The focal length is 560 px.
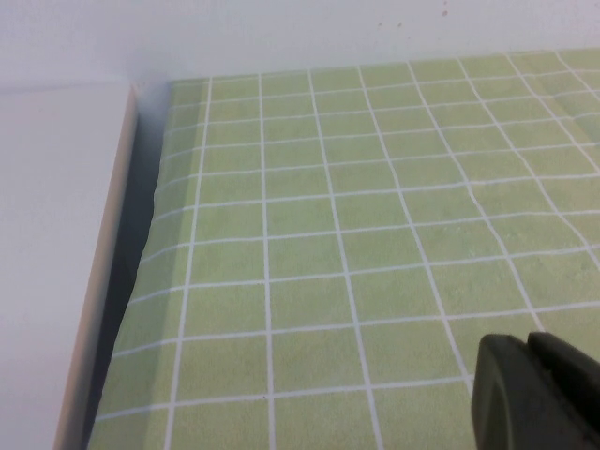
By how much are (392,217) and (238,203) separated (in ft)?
0.377

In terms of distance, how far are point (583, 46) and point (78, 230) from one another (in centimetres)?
54.3

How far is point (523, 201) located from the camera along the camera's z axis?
41.6 centimetres

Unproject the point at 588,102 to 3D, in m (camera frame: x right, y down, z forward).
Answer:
(0.269, -0.120, 0.526)

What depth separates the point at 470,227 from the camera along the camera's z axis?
1.298 ft

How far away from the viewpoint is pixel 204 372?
0.311 metres

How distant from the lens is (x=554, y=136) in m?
0.483

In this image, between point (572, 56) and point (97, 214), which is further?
point (572, 56)

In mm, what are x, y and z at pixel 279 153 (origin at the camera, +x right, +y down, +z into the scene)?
(-14, -68, 478)

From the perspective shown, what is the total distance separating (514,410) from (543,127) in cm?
46.6

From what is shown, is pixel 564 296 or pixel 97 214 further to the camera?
pixel 97 214

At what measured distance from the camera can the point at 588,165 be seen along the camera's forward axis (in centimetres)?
44.8

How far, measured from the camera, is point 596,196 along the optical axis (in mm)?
417

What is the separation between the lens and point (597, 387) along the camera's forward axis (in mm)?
87

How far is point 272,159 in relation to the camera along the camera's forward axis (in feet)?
1.546

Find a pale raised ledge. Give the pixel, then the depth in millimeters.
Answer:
[67, 243], 399 millimeters

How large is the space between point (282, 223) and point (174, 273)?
0.278 feet
